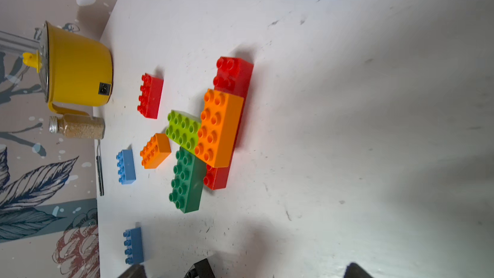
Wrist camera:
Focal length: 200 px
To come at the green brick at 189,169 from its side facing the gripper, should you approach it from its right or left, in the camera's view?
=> Right
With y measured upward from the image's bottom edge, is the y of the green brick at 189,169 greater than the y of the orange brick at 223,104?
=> No
